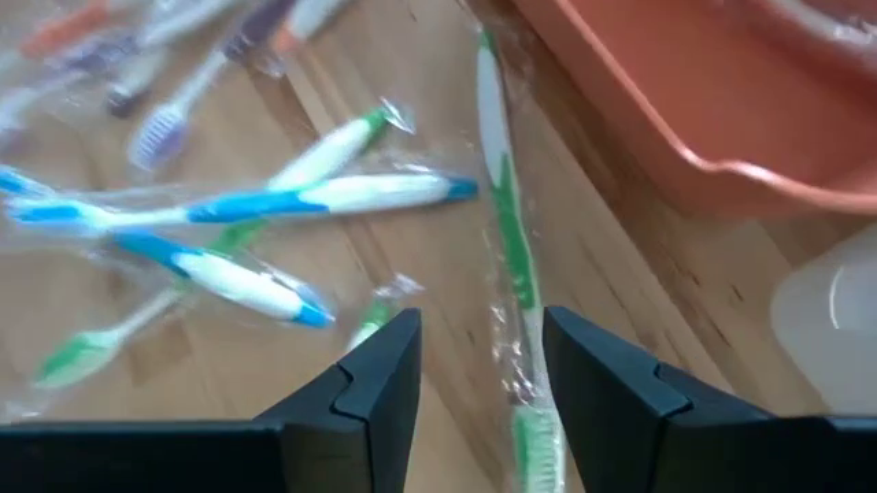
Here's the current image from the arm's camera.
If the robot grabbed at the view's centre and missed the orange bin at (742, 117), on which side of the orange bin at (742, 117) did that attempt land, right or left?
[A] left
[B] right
[A]
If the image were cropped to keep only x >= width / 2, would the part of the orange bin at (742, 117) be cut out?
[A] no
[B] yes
[A]
